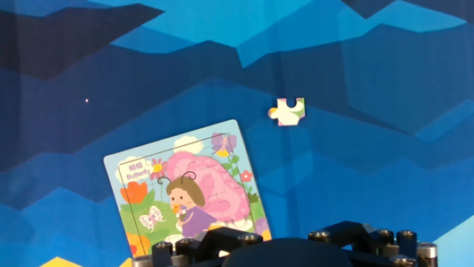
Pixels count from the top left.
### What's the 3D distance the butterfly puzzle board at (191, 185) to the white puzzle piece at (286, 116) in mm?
Around 128 millimeters, point to point.

